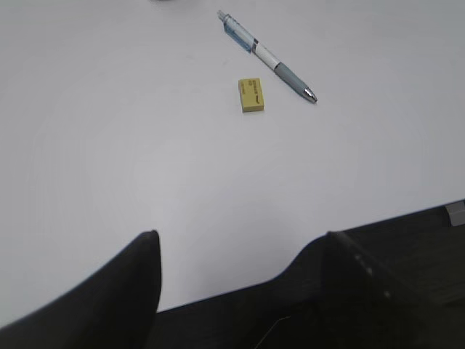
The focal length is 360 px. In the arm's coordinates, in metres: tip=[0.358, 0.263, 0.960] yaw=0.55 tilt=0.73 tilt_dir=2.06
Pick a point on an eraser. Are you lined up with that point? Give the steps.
Eraser: at (251, 95)
Going straight down, the gripper lands at: (223, 280)
Error right in the picture ≈ 0.023 m
Error up in the picture ≈ 0.174 m
Picture right, in the arm's axes = (cos(yaw), sin(yaw)) = (cos(0.55), sin(0.55)) = (0.853, 0.523)
Picture up, in the arm's axes = (-sin(yaw), cos(yaw)) = (-0.523, 0.853)
Move = error right × picture right + error up × picture up = 0.023 × (0.853, 0.523) + 0.174 × (-0.523, 0.853) = (-0.071, 0.160) m
New position = tip + move = (0.358, 0.263) + (-0.071, 0.160) = (0.287, 0.423) m
Length of the move = √((-0.071)² + 0.160²) = 0.175 m
Lined up (within 0.02 m)? 0.175 ≥ 0.02, so no
